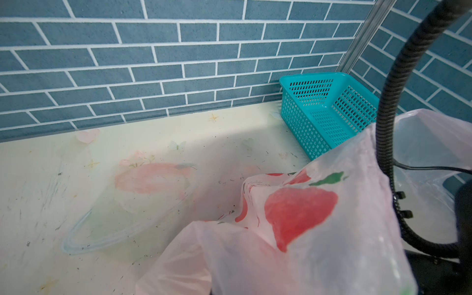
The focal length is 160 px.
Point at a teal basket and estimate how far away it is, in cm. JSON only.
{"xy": [328, 105], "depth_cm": 58.9}
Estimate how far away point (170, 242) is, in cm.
31.2
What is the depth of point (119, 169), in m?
0.386
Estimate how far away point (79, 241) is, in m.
0.301
